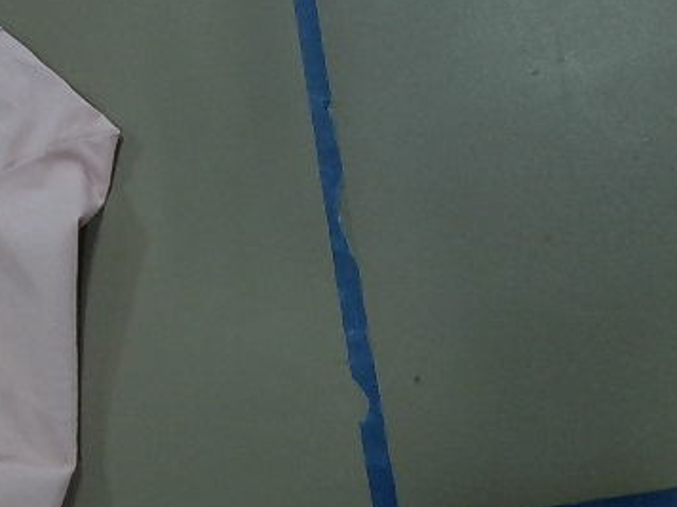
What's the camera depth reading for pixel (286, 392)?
About 35.6 centimetres from the camera.
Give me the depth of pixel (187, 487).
I'd estimate 36.2 centimetres.
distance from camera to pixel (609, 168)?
Its depth is about 33.5 centimetres.
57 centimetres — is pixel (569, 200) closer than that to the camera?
yes
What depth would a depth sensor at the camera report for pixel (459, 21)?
Approximately 36.0 centimetres.
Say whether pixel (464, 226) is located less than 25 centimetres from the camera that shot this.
no
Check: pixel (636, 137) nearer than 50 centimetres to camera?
yes
